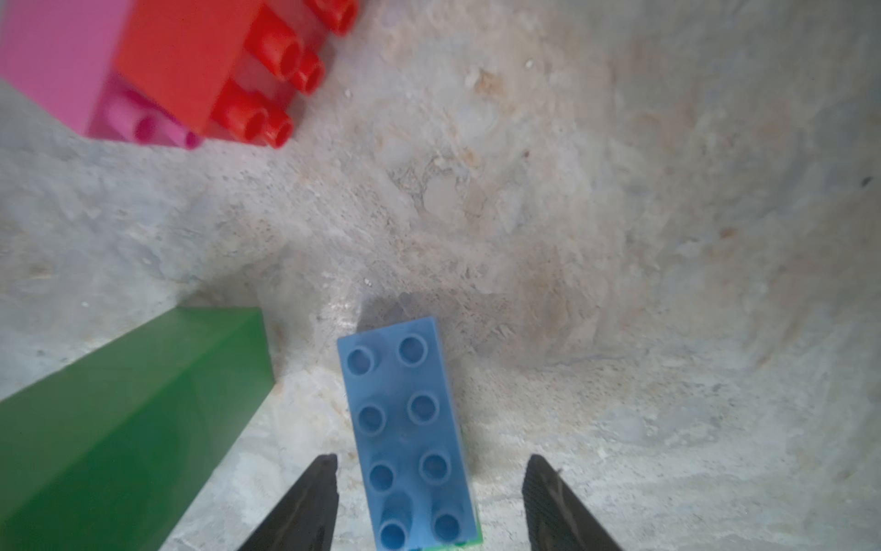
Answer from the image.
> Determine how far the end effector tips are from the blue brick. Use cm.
1.6
